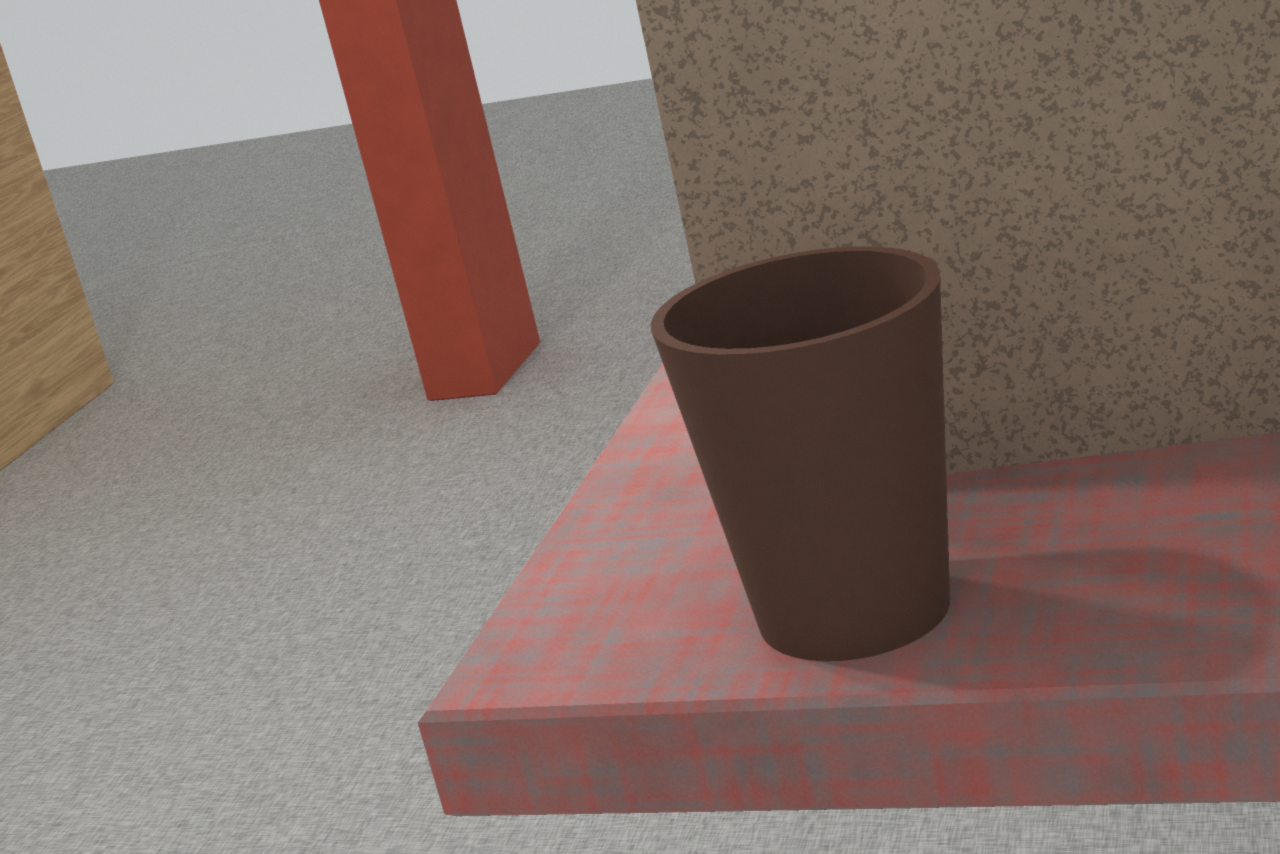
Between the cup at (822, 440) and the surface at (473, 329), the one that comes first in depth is the cup at (822, 440).
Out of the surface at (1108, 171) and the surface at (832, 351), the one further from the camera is the surface at (1108, 171).
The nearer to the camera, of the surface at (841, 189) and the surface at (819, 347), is the surface at (819, 347).
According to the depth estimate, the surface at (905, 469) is 42 cm from the camera.
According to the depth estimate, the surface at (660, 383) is 63 cm from the camera.
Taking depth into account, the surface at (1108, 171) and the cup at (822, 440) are 12 cm apart.
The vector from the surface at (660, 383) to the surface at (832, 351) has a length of 23 cm.
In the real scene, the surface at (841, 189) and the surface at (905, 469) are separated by 10 cm, point to point.
